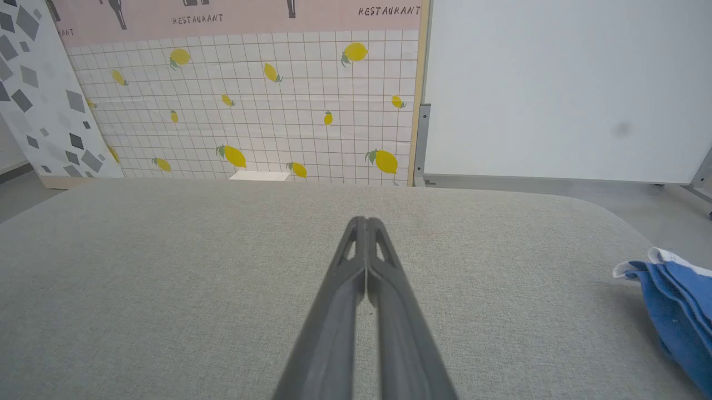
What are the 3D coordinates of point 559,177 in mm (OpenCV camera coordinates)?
(850, -93, 1144)

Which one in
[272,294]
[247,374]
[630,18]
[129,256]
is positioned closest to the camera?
[247,374]

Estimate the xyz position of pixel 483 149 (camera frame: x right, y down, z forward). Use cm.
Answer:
(51.7, -20.5, 112.5)

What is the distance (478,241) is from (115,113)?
4.457ft

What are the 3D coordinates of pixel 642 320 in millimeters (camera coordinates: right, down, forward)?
(283, 120, 260)

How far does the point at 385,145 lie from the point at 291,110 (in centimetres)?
35.3

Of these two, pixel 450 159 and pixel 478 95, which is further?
pixel 450 159

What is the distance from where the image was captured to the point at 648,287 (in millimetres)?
251

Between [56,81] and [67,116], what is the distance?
14.2 centimetres

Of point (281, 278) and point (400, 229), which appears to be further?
point (400, 229)

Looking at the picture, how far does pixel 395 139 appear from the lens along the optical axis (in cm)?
95.9

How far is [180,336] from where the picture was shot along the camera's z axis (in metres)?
0.253

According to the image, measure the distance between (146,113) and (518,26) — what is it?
137.0 centimetres

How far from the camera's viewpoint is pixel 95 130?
1.094m

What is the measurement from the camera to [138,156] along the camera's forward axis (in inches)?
44.74

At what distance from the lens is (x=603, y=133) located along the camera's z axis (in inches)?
40.62

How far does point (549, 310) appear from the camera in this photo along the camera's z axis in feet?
0.887

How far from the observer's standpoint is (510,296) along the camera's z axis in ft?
0.935

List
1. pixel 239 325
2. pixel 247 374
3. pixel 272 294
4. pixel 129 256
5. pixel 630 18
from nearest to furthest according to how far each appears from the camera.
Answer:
1. pixel 247 374
2. pixel 239 325
3. pixel 272 294
4. pixel 129 256
5. pixel 630 18

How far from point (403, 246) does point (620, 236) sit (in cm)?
31.9

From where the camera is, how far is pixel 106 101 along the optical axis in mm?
1021

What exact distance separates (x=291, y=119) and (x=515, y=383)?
94.2 cm

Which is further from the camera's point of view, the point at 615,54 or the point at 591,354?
the point at 615,54
